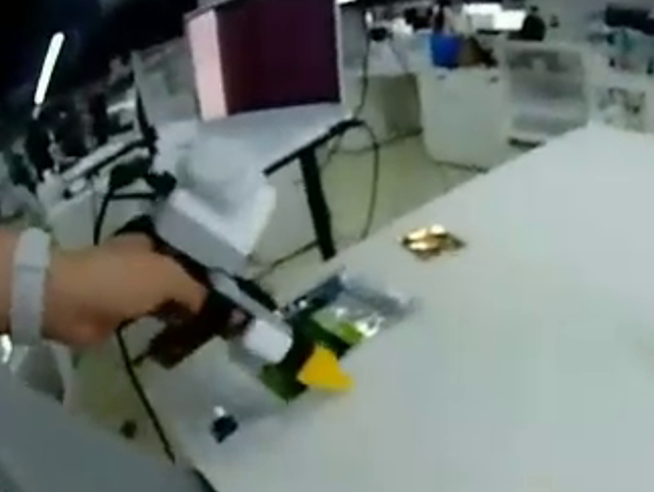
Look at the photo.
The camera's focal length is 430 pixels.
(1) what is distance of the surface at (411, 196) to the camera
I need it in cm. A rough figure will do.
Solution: Roughly 258 cm.
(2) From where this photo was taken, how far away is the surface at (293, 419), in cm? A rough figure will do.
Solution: Roughly 30 cm.
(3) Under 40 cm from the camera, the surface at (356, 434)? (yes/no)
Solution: Yes.
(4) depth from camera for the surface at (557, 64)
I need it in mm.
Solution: Roughly 1589 mm.
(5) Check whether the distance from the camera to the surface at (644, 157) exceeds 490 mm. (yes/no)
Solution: Yes.
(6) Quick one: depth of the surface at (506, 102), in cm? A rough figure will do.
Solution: Roughly 187 cm.
